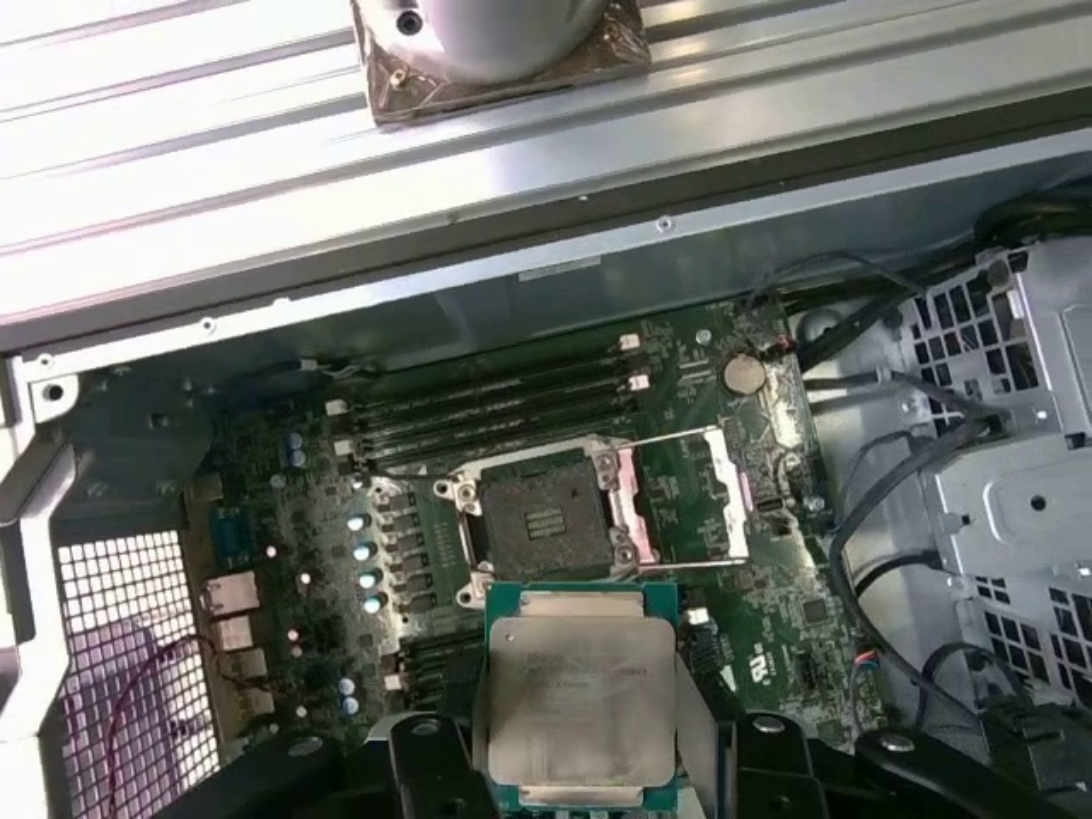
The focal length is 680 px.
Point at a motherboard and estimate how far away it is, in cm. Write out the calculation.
Position in the image: (635, 451)
Endpoints: (215, 623), (831, 516)
Size in the image = √((831 - 215)² + (623 - 516)²) = 625 px
Physical size ≈ 29.9 cm
Depth = focal length × physical size / size in the image = 680 × 29.9 / 625 = 32.5 cm
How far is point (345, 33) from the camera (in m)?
0.39
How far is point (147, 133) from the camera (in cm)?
38.6
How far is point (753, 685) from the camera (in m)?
0.33
